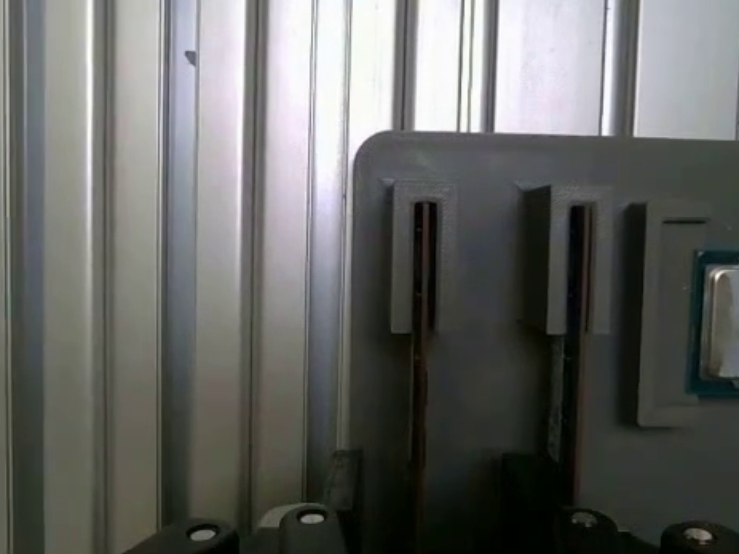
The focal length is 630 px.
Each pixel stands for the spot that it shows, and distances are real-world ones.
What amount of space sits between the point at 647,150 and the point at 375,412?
98mm

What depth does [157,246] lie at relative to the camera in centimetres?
16.9

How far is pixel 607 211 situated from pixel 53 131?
5.56 inches

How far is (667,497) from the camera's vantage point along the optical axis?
16.9cm

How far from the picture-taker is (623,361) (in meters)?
0.165

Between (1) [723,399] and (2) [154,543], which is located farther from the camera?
(1) [723,399]

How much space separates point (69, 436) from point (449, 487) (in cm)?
10.3

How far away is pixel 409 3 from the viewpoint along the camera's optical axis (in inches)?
6.55

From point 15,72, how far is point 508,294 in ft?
0.461

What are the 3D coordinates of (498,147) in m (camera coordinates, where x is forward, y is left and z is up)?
(0.161, -0.033, 0.033)

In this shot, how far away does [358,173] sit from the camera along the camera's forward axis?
6.37 inches

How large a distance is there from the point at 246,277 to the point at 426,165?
0.184 ft

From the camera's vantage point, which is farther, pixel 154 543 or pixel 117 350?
pixel 117 350

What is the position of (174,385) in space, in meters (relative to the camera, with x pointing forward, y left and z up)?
(0.172, 0.053, -0.029)

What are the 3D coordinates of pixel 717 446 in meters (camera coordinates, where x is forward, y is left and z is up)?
(0.168, -0.095, -0.046)

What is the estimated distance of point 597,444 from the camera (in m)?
0.166

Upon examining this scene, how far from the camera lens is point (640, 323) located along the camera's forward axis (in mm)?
159

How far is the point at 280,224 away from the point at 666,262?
10.0cm

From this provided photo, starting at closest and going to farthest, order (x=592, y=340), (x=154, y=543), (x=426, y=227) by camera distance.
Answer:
(x=154, y=543)
(x=426, y=227)
(x=592, y=340)

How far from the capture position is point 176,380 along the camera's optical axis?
0.563 feet

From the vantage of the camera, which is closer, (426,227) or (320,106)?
(426,227)

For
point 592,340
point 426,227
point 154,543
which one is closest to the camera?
point 154,543

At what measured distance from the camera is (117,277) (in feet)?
0.556
